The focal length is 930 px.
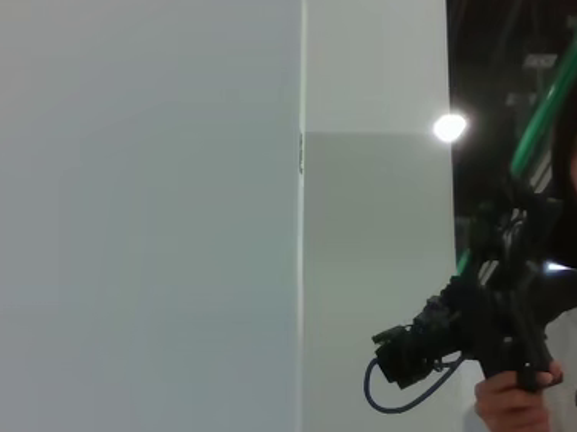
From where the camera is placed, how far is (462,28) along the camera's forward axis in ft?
15.216

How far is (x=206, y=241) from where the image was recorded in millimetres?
939

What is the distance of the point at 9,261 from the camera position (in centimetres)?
92.6

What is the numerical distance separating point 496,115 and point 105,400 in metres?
4.503

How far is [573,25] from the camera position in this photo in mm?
4476

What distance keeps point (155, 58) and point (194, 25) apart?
6.1 centimetres

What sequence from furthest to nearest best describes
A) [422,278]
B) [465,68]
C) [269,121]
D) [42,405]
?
[465,68] → [422,278] → [269,121] → [42,405]

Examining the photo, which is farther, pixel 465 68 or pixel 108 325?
pixel 465 68

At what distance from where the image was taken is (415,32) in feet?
7.840

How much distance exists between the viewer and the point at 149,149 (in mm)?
985

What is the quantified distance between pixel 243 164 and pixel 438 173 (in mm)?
1324

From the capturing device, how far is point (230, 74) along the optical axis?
3.377ft

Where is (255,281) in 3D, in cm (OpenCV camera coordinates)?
(-3.3, 6.5, 92.1)

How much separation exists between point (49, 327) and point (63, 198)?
140mm

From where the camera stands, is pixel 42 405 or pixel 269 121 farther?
pixel 269 121

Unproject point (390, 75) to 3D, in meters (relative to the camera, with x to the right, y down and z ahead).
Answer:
(0.252, -0.347, 2.348)

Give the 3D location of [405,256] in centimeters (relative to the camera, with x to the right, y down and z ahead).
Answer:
(27.0, 9.4, 215.2)

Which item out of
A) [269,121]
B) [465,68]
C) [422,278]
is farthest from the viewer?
[465,68]

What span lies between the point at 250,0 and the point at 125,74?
17.0 cm

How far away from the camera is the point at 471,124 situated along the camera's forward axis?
510.1cm

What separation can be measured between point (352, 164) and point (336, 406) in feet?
2.002

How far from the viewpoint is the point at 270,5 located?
1.074 m

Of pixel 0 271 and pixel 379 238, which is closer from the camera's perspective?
pixel 0 271
